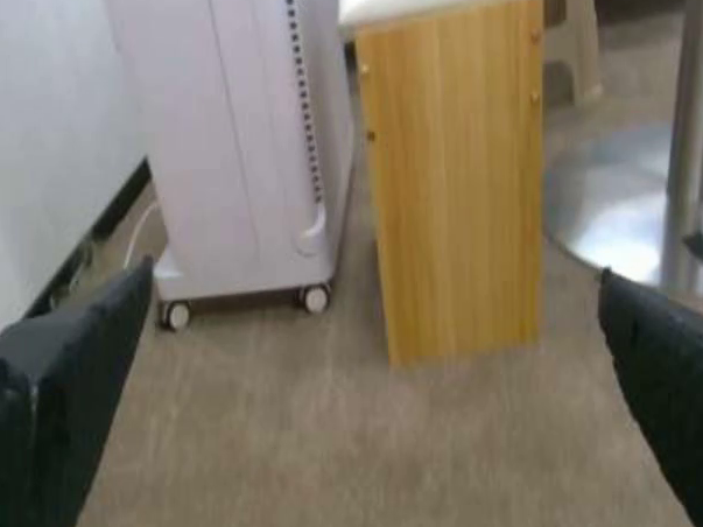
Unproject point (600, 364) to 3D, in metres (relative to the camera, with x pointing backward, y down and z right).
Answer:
(-0.841, 0.111, 0.364)

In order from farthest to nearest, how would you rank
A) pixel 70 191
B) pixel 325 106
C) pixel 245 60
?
1. pixel 70 191
2. pixel 325 106
3. pixel 245 60

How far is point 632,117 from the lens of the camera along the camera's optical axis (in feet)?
4.579

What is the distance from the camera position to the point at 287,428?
85.8 cm

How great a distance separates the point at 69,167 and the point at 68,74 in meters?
0.174

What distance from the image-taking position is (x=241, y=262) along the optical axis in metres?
1.045

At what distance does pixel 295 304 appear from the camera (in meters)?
1.087

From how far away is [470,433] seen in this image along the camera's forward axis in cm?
78.9

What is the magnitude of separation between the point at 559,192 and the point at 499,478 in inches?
23.63

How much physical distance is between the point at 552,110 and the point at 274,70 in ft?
2.912

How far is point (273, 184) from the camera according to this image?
980 mm

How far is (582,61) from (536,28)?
2.965 feet

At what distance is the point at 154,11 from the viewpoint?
88.5cm

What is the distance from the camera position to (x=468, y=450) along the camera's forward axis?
76.6 cm

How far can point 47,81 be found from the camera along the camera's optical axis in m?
1.264

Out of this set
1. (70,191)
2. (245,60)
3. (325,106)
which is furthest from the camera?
(70,191)

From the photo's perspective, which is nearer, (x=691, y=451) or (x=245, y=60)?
(x=691, y=451)

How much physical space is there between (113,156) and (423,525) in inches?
47.44

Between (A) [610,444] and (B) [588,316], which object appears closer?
(A) [610,444]

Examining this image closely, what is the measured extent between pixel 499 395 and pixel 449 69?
353 mm

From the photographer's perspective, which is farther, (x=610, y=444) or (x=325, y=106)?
(x=325, y=106)

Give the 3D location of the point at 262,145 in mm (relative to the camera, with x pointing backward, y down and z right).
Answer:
(-954, -148, -149)

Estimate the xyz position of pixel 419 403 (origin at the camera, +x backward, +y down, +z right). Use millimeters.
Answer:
(-847, 157, 100)
